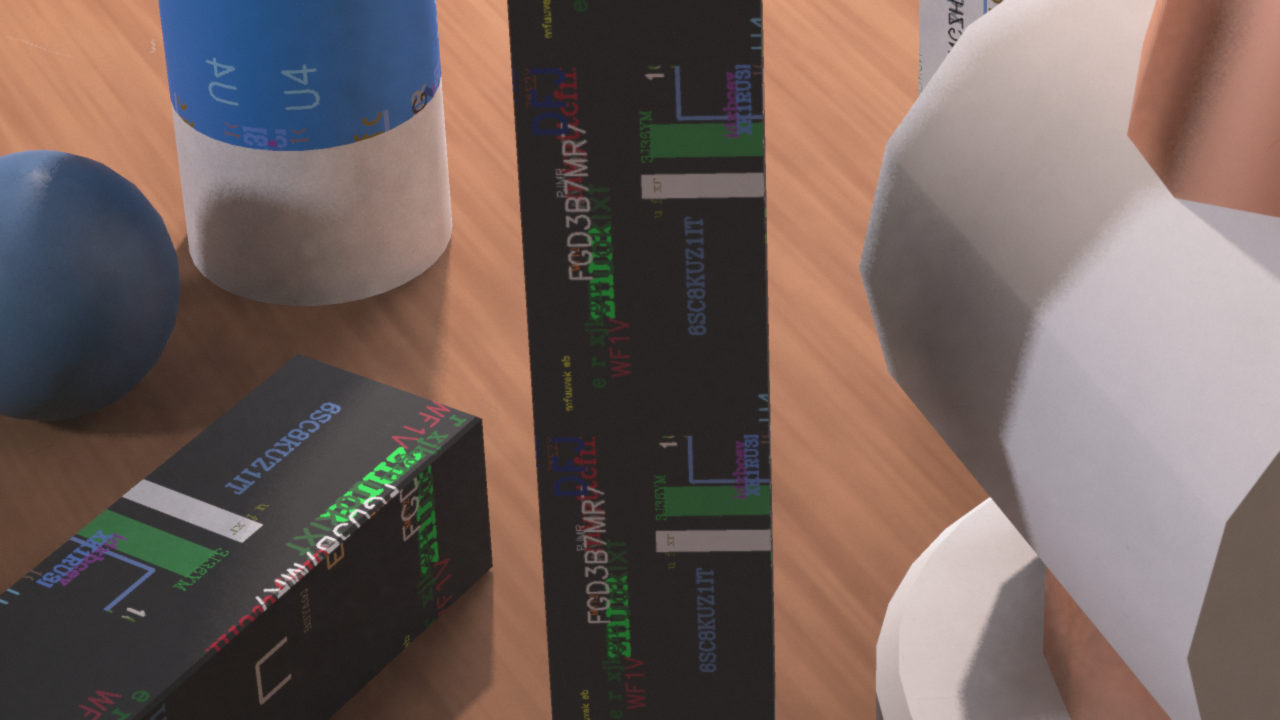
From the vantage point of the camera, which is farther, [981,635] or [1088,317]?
[981,635]

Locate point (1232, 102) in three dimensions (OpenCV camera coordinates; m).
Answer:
(0.091, -0.039, 0.571)

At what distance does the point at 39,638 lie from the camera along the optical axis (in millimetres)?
668

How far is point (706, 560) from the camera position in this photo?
2.020 ft

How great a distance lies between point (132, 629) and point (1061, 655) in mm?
166

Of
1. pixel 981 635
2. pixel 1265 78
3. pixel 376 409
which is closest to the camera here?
pixel 1265 78

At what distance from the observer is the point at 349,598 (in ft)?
2.29

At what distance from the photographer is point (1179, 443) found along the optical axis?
56.1cm

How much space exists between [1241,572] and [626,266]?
10.7 centimetres

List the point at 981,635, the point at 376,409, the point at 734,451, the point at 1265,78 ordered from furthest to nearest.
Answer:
the point at 376,409, the point at 981,635, the point at 734,451, the point at 1265,78

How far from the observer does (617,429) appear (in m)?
0.60

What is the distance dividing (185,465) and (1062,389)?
19.6 centimetres

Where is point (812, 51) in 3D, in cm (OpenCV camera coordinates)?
(4.2, -7.5, 90.9)

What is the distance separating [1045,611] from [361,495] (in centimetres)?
13.4

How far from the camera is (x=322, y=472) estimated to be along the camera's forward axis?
707mm

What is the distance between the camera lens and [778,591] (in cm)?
73.3

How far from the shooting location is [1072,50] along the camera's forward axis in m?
0.62

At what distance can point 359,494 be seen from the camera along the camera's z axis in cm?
70.1

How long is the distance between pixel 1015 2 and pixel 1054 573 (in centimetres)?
9.7

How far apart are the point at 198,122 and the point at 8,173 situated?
0.06 m

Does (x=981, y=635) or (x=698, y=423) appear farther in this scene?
(x=981, y=635)

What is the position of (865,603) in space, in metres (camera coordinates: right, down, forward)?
(0.044, 0.048, 0.729)
